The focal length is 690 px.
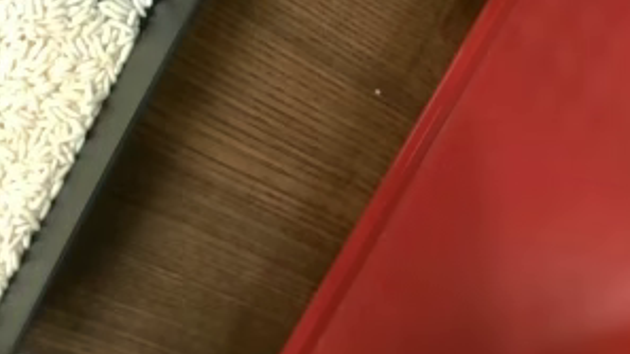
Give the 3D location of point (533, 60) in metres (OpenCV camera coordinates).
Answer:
(0.081, -0.043, 0.246)

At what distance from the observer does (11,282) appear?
0.21 meters

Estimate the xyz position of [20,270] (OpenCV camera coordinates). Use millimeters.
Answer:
(-85, 27, 212)

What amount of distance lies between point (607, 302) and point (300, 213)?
137mm

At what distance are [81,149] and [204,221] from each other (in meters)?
0.04

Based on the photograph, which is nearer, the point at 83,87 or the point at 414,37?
the point at 83,87

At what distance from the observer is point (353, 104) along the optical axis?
0.23 metres

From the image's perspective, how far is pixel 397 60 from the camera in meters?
0.23

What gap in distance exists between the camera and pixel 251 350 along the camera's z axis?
0.24 metres

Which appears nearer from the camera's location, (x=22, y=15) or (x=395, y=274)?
(x=22, y=15)

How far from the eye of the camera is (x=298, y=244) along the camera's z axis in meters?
0.24

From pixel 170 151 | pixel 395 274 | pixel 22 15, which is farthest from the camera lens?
pixel 395 274

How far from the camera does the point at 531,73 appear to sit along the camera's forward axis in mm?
246

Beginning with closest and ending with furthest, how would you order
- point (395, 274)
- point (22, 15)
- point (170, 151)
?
point (22, 15) < point (170, 151) < point (395, 274)

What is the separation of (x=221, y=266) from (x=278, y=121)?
51mm

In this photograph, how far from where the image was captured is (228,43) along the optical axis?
220 millimetres

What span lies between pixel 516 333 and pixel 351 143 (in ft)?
0.34

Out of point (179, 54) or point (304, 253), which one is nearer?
point (179, 54)

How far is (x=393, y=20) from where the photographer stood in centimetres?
23.2

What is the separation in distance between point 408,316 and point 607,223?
0.298 feet

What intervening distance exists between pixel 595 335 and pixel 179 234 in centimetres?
17.3

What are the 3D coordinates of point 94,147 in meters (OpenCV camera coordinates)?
(-0.064, -0.009, 0.209)

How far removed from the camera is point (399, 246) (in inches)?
9.68
